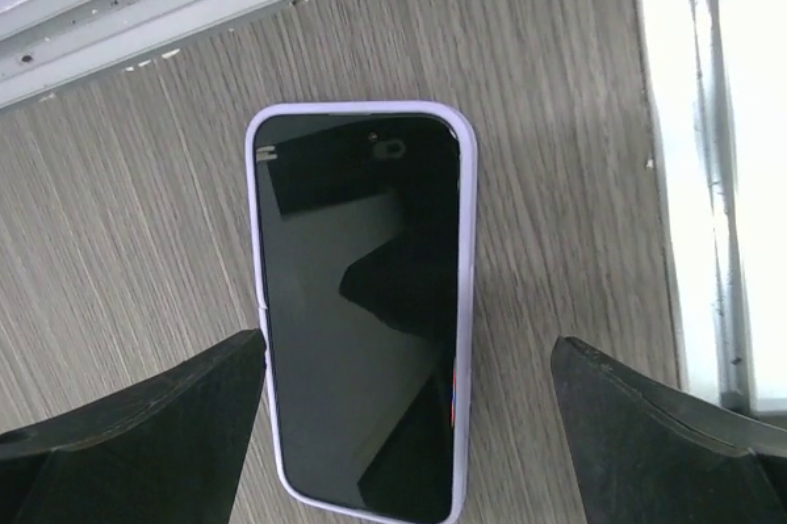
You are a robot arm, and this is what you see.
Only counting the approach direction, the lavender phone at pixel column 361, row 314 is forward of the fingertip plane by 1 inch.
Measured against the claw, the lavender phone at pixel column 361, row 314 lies left.
